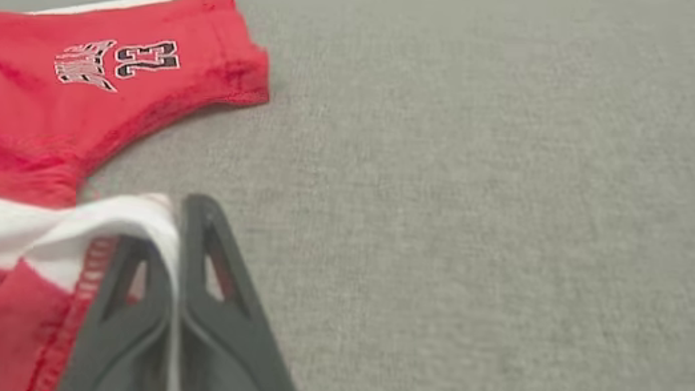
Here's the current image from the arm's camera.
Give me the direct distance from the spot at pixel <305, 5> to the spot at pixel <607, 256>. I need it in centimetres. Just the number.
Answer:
21.8
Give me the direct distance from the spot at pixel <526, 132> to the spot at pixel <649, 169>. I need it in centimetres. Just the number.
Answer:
4.1
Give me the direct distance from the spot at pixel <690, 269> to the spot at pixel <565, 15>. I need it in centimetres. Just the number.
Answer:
17.3
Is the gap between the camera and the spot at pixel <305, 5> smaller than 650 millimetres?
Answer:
yes
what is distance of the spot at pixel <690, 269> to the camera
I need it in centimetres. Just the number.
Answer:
22.8
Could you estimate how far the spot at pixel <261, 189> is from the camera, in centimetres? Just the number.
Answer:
24.3
